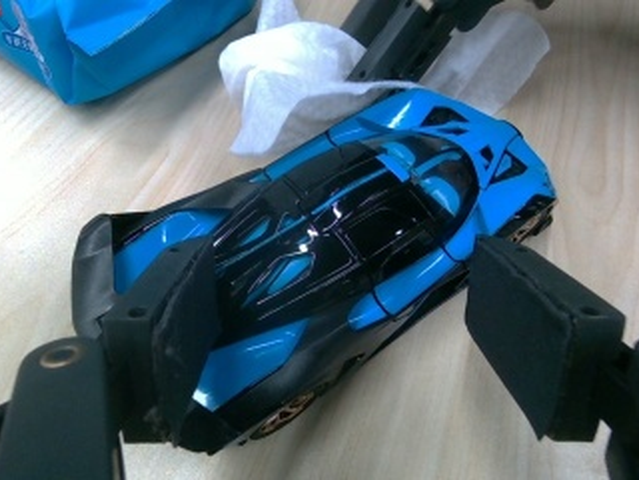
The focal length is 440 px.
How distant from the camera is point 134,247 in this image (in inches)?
3.88

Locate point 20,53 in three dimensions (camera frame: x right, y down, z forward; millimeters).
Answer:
(-127, -79, 178)

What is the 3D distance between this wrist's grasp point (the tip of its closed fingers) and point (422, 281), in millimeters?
23

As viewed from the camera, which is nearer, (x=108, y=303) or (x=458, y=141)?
(x=108, y=303)

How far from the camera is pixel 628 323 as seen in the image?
0.14 meters

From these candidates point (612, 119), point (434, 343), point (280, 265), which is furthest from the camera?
point (612, 119)

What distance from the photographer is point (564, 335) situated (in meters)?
0.07

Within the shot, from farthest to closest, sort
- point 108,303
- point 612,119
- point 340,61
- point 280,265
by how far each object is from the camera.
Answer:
point 612,119 > point 340,61 > point 280,265 > point 108,303

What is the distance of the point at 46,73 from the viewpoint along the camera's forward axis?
0.534ft

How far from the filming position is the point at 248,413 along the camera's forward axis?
9.6 cm

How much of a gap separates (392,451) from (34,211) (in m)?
0.15

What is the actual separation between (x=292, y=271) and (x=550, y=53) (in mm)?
181

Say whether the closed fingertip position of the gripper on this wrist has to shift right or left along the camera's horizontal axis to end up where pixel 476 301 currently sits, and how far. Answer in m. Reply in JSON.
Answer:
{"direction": "right", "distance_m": 0.029}

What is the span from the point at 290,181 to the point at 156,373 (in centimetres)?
7.3

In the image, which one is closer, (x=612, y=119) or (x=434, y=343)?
(x=434, y=343)

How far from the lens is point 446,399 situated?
12.3 centimetres

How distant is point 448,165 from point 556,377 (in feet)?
0.26

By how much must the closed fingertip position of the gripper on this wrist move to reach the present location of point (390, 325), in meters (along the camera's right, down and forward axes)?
(0.013, 0.015, 0.000)

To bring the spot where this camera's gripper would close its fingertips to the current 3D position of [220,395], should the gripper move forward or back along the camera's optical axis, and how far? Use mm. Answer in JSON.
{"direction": "back", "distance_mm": 28}

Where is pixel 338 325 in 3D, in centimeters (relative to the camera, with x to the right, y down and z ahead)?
(0.5, 2.1, 10.7)

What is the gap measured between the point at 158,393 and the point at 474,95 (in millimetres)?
168

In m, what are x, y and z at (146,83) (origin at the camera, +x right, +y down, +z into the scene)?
(-0.079, -0.071, 0.193)

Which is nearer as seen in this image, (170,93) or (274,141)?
(274,141)

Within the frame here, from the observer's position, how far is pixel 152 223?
103 millimetres

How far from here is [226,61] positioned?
0.15 metres

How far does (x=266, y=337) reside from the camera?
0.339 ft

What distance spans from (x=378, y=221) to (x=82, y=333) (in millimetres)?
75
